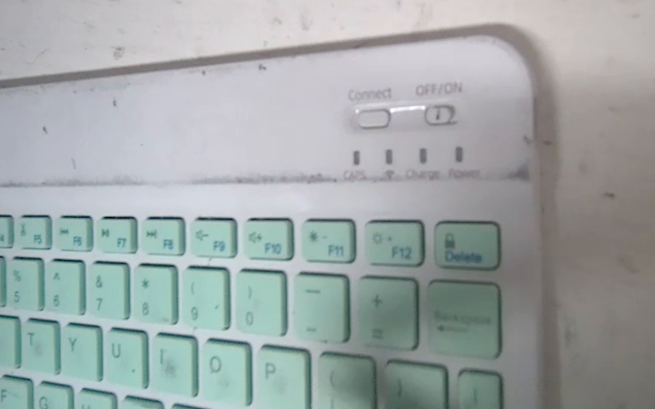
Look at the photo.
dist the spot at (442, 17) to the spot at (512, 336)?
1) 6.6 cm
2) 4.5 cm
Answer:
1)
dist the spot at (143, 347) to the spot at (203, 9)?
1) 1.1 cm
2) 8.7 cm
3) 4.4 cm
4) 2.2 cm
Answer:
2)
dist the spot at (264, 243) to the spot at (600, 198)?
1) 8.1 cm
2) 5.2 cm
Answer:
1)
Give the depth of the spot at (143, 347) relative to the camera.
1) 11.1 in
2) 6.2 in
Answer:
2)
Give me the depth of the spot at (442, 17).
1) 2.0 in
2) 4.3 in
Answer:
2)
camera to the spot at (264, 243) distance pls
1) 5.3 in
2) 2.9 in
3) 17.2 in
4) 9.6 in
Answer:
1)
